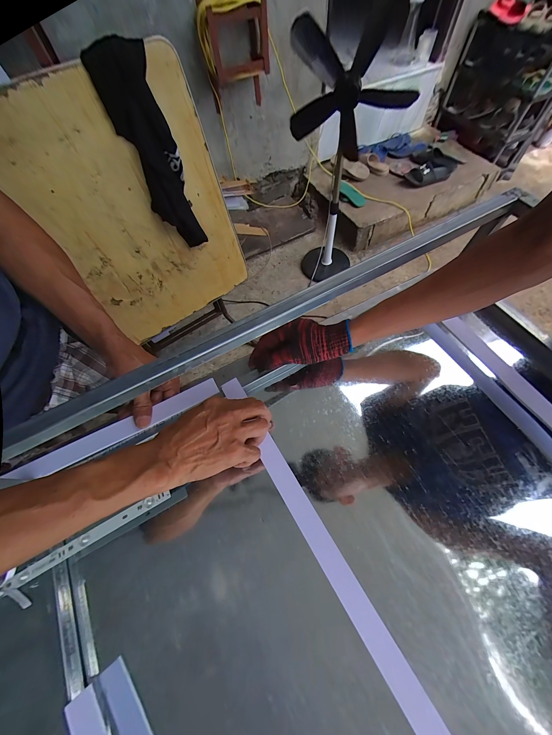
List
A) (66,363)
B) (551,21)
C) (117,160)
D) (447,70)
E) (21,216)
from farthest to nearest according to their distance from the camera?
(447,70), (551,21), (117,160), (66,363), (21,216)

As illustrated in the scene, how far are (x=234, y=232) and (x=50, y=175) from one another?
477 millimetres

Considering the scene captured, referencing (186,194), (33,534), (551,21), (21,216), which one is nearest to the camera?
(33,534)

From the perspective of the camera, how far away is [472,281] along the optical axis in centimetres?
30.4

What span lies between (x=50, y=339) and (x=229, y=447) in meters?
0.332

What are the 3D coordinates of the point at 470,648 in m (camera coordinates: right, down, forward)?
(0.211, 0.306, 0.282)

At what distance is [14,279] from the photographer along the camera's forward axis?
0.335 metres

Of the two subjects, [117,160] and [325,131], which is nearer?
[117,160]

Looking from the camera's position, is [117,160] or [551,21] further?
[551,21]

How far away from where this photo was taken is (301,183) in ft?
5.769

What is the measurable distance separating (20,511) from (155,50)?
31.48 inches

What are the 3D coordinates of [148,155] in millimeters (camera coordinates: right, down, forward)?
(-296, -496, 607)

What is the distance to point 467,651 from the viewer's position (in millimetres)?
282

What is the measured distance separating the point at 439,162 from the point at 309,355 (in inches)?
75.48

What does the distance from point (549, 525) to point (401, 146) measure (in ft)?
6.953

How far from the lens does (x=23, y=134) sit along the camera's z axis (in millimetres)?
494

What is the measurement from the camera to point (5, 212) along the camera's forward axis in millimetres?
319

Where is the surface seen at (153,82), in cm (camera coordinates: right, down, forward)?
(-27.1, -63.4, 57.8)

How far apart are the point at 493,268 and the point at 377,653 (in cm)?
43.7

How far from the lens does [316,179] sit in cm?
163.4

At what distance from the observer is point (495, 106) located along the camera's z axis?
5.090 ft

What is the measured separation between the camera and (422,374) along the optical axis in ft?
1.868
